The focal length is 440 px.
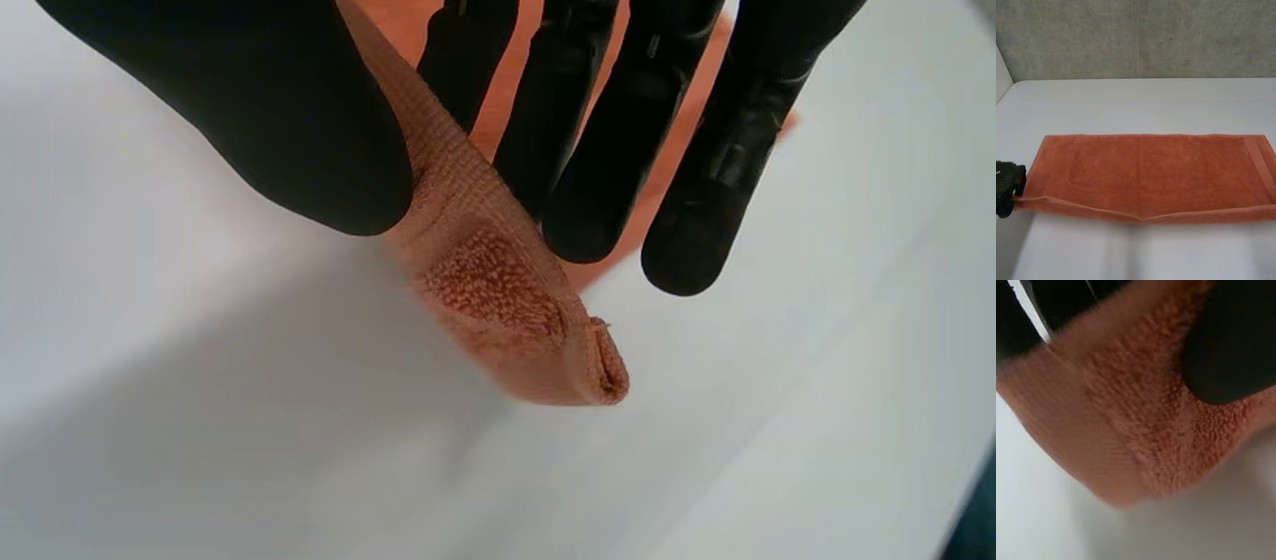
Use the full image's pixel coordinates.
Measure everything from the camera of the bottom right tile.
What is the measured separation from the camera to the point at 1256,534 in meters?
0.189

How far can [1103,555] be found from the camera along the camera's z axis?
0.737ft

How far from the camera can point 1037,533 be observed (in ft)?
0.847

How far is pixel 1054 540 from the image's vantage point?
0.249 m

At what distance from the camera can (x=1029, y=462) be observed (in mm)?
304

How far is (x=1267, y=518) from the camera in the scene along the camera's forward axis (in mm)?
191

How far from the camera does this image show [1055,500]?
268 millimetres
